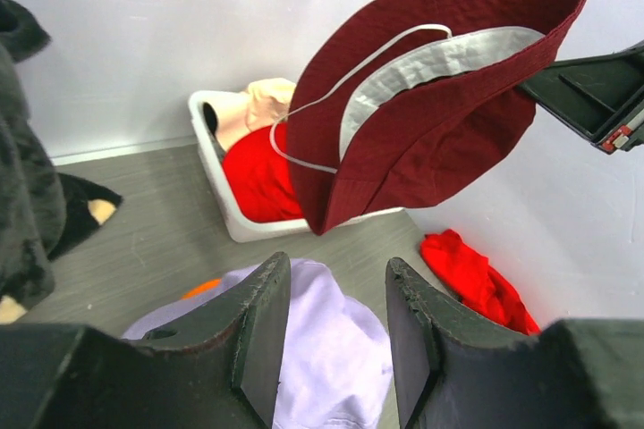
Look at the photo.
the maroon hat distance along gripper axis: 6.3 inches
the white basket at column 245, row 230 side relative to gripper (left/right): left
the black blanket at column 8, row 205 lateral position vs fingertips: left: 10.4 inches
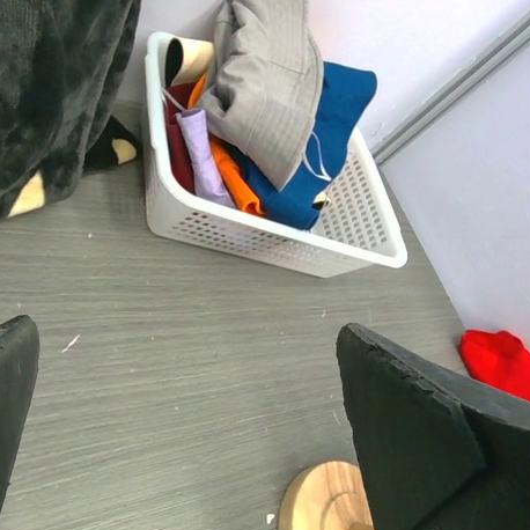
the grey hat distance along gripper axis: 14.6 inches
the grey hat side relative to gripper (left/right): right
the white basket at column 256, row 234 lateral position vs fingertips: right: 2.7 inches
